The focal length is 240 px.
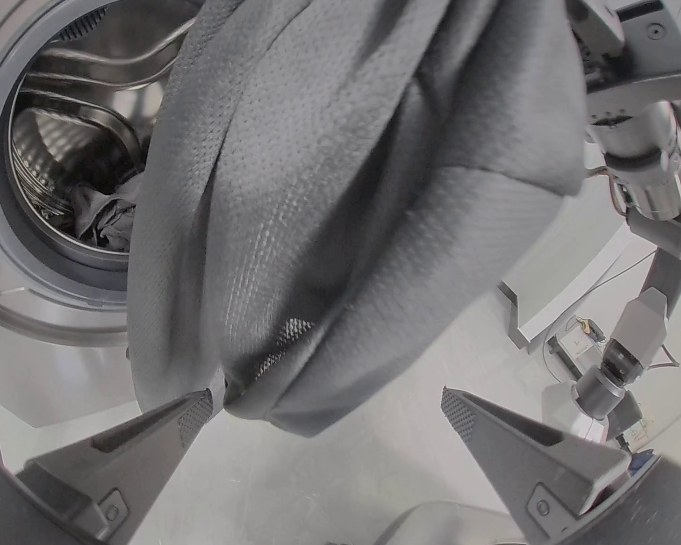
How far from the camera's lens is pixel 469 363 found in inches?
42.01

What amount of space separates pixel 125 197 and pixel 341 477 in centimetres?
69.1

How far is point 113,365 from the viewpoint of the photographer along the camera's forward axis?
24.5 centimetres

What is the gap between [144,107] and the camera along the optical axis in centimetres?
27.7

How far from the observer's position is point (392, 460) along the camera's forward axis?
0.544m

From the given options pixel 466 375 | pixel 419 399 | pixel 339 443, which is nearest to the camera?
pixel 339 443

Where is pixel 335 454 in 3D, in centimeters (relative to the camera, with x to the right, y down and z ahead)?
(-0.5, 43.4, 49.5)

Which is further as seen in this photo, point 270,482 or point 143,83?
point 270,482

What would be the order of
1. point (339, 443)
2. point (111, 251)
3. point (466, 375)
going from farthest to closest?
point (466, 375) → point (339, 443) → point (111, 251)

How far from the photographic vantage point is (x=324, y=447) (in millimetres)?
497

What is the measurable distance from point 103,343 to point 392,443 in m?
0.693

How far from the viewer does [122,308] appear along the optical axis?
0.211 metres

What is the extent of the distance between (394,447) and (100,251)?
76.7cm

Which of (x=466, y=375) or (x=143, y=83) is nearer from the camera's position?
(x=143, y=83)

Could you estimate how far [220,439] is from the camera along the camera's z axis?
0.400 m

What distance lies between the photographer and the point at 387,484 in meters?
0.486

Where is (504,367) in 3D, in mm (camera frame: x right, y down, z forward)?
(978, 559, 1233)

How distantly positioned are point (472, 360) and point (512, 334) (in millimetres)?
756

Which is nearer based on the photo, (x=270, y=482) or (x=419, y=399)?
(x=270, y=482)

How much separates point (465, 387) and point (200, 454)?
992mm

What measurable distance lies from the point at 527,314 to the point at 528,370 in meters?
0.420

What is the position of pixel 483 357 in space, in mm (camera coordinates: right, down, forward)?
(780, 459, 1181)

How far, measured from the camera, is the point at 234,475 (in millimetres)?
361
